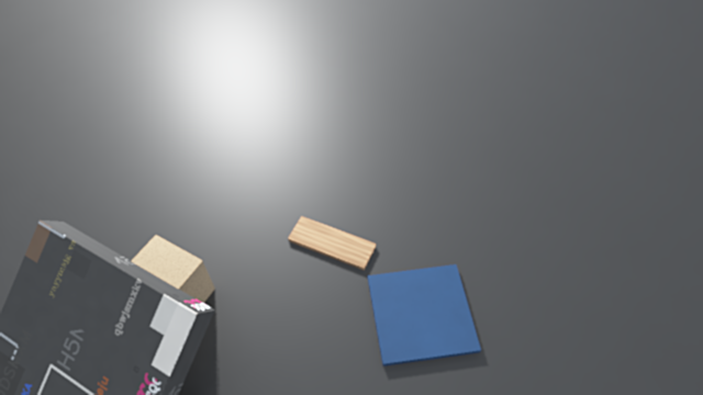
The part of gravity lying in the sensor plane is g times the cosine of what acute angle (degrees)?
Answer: 53
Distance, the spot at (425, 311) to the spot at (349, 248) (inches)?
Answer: 4
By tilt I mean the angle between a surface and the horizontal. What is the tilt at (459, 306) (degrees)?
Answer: 0
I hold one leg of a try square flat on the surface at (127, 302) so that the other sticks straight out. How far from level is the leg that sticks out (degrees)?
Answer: 55
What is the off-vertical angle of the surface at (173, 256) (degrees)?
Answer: 90
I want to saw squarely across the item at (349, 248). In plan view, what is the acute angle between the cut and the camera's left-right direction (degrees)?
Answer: 65
